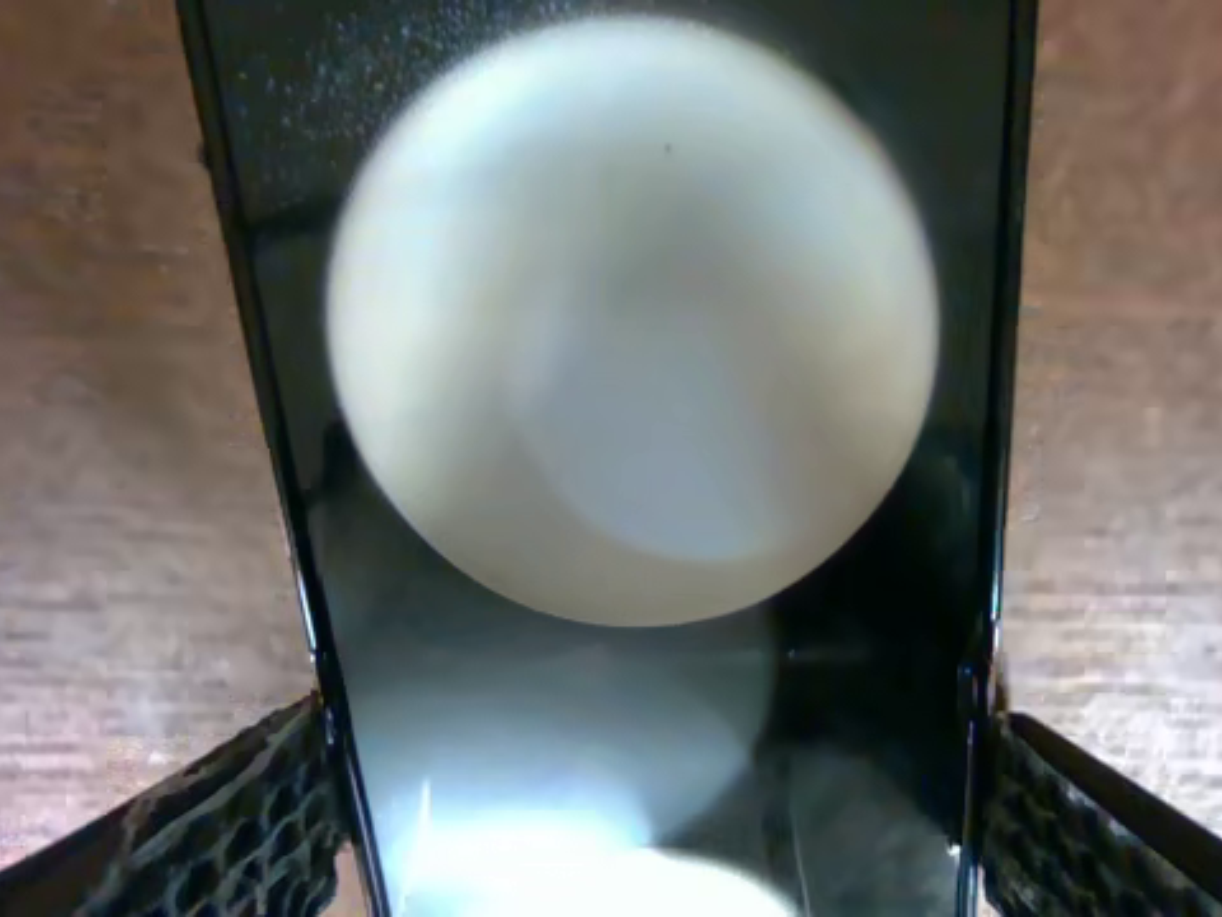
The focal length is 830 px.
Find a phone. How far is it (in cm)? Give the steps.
Position in the image: (747, 747)
Edges: (273, 457), (1006, 457)
Apparent size = 1006 - 273 = 733 px
Physical size ≈ 7.7 cm
Depth = focal length * physical size / apparent size = 830 * 7.7 / 733 = 8.7 cm
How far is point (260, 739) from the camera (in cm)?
8.0
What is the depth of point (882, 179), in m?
0.077
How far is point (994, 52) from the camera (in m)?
0.076
